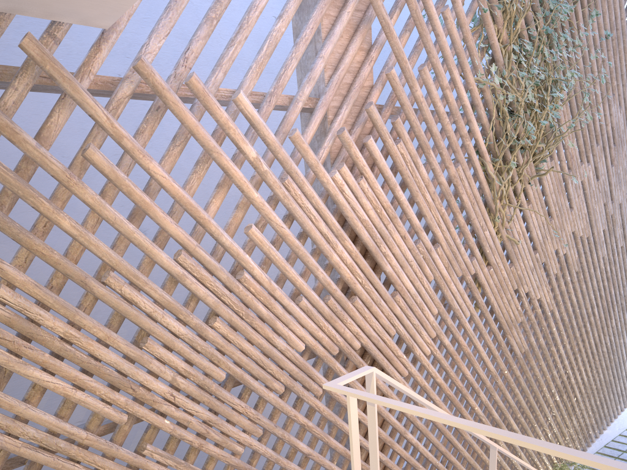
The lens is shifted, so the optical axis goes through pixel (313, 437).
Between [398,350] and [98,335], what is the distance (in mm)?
1219

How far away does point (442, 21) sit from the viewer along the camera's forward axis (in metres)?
2.28

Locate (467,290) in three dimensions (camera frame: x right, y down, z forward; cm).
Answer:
(75, -72, 246)

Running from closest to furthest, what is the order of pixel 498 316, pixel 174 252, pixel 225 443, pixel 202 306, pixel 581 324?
pixel 225 443 < pixel 498 316 < pixel 174 252 < pixel 202 306 < pixel 581 324

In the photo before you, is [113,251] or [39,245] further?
[113,251]

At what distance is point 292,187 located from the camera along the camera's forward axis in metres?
1.47

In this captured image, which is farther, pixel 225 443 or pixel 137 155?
pixel 225 443

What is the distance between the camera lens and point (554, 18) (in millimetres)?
2369

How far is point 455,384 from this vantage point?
8.14ft

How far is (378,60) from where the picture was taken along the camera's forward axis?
3.43m

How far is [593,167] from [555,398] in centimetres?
147

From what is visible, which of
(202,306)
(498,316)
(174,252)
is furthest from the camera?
(202,306)

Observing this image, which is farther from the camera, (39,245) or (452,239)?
(452,239)

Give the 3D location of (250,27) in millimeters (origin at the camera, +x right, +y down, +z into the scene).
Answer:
(-168, -1083, 1332)

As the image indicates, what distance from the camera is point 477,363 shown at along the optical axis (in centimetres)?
257

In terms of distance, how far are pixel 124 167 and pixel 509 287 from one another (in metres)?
2.09

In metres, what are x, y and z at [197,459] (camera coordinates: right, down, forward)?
(-0.77, 0.14, 3.34)

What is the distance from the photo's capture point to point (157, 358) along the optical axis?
4.45 ft

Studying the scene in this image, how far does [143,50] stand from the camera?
116 centimetres

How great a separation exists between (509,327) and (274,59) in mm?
2089

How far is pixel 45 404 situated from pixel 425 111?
224 cm

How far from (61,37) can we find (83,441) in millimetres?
850

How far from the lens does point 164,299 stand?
126 cm
